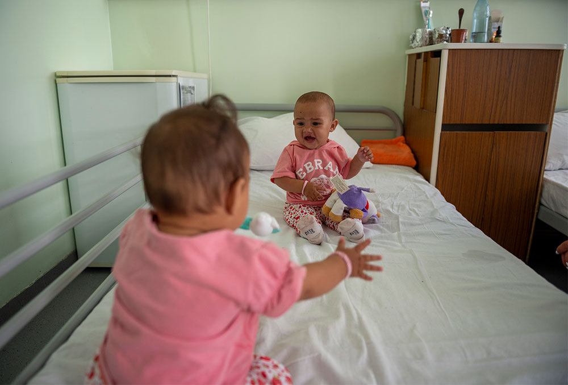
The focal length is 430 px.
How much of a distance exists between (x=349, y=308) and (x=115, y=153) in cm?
82

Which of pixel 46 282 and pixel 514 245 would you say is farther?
pixel 514 245

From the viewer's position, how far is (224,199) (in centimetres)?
75

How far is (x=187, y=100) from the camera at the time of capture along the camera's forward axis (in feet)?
7.34

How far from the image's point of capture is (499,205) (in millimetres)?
2367

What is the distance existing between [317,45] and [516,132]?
128cm

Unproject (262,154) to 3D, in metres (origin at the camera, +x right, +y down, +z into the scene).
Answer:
(-0.12, -0.21, 2.36)

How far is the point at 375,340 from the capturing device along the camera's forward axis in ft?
3.20

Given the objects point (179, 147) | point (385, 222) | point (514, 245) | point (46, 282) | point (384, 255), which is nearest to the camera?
point (179, 147)

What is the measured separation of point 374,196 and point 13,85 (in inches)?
63.2

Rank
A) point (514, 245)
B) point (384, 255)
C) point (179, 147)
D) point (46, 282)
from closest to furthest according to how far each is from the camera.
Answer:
point (179, 147)
point (384, 255)
point (46, 282)
point (514, 245)

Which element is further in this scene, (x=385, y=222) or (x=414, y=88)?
(x=414, y=88)

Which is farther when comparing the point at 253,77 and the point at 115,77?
the point at 253,77

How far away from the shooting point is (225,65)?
2.79 meters

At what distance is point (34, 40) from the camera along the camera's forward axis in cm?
190

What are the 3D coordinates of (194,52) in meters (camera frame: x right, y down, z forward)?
(-0.57, -0.89, 2.76)

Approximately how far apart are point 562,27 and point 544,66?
0.76 m

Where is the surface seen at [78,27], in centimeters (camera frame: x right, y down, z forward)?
(-110, -88, 231)

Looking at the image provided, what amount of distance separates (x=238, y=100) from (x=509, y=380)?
2.33 meters

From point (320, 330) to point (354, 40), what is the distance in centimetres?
220

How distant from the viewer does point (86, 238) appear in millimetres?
2236

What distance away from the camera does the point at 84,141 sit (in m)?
2.12

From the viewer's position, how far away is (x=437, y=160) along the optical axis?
230 cm
